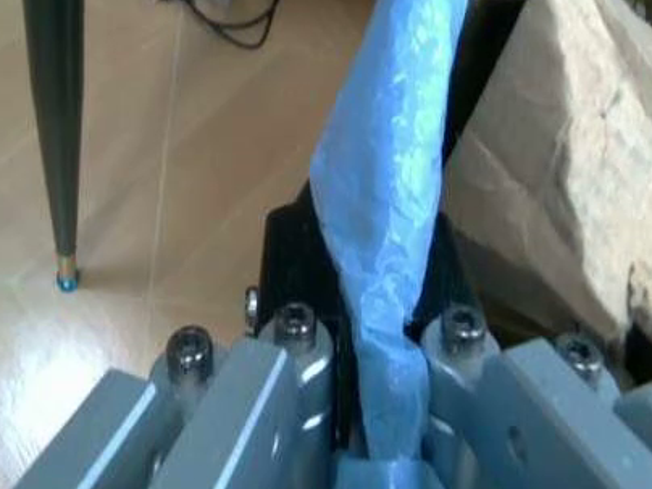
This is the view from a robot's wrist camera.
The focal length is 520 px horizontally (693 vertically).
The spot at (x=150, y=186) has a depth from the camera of 85.4 cm.
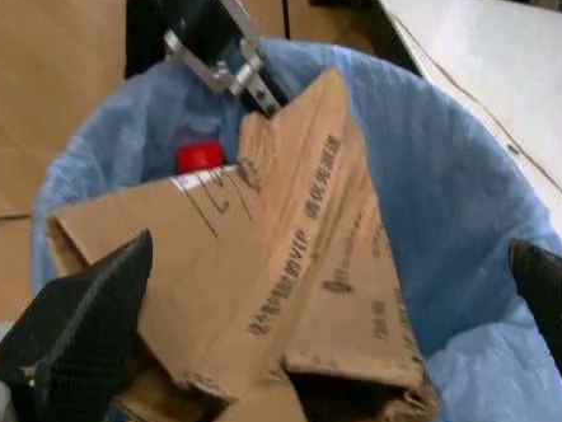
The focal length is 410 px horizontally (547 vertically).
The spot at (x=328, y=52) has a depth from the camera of 26.3 cm.
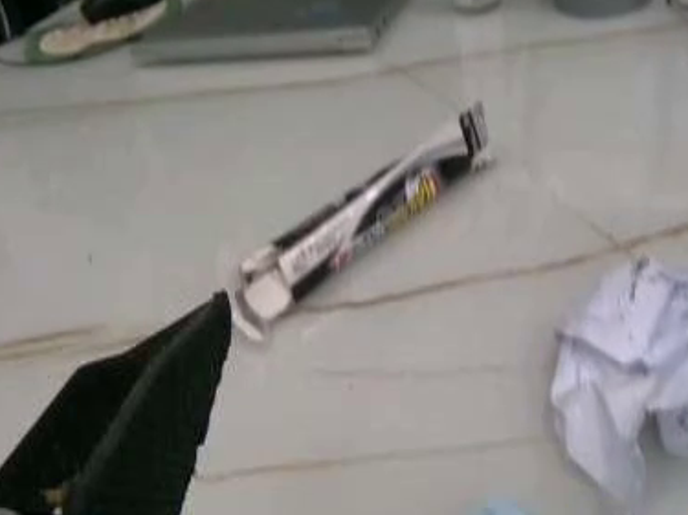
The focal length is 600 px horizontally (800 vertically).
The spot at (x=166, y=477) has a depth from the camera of 9.5 cm.
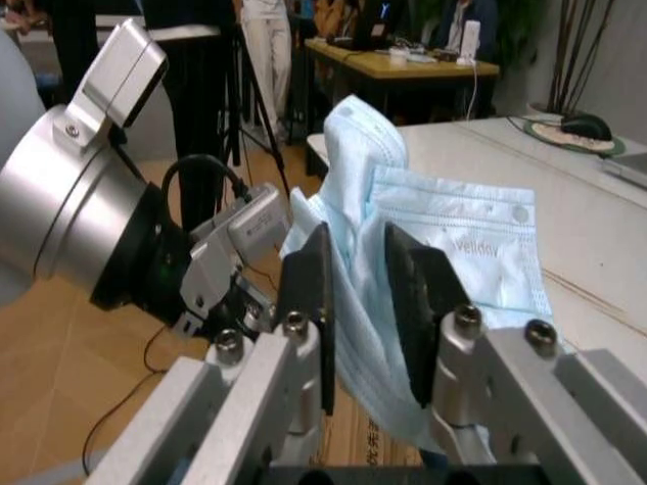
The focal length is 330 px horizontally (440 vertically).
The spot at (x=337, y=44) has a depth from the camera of 206.6 cm.
